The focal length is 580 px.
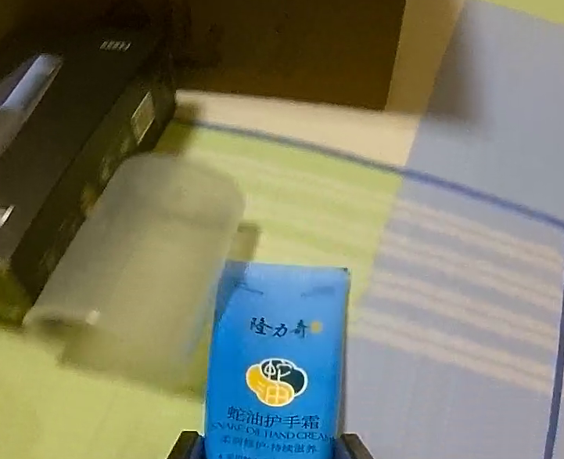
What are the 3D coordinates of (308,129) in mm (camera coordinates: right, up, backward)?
(12, 44, -253)

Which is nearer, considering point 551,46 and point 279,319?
point 279,319

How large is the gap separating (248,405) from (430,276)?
0.097m

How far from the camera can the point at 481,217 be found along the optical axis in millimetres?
224

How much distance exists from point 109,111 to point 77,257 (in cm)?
5.4

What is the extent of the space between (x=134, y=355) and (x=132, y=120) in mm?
90

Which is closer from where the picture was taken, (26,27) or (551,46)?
(26,27)

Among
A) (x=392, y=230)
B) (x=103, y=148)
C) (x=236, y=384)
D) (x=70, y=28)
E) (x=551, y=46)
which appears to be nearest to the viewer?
(x=236, y=384)

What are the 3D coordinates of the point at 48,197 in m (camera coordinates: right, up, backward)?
(-0.071, 0.011, -0.170)

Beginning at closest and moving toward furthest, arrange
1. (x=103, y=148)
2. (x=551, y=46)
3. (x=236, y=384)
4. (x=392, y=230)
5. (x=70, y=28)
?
(x=236, y=384)
(x=103, y=148)
(x=392, y=230)
(x=70, y=28)
(x=551, y=46)

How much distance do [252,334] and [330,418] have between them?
2.9 cm

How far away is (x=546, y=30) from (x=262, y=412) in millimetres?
296

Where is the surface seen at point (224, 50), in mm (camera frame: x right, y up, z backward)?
(-24, 78, -246)

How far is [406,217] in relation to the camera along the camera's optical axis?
8.78 inches

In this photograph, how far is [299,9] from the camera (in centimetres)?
22.4

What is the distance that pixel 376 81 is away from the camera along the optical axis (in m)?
0.246

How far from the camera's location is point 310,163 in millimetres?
240

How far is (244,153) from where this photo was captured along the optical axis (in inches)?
9.57

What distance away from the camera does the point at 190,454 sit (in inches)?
4.71

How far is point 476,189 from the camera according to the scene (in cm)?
23.3

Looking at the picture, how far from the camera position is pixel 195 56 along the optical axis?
25.0 cm

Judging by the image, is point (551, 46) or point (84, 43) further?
point (551, 46)
